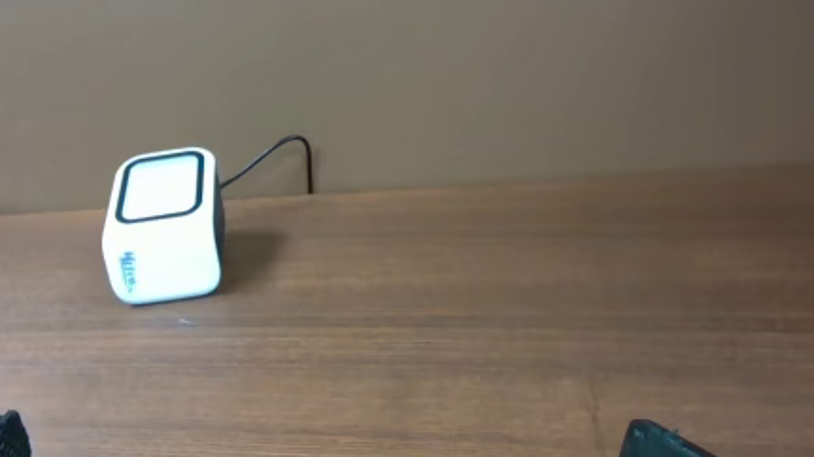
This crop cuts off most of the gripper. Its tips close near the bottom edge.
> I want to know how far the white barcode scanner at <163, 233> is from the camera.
~47.4 centimeters.
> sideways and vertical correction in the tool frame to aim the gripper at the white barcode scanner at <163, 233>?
12.6 centimeters to the left / 13.3 centimeters down.
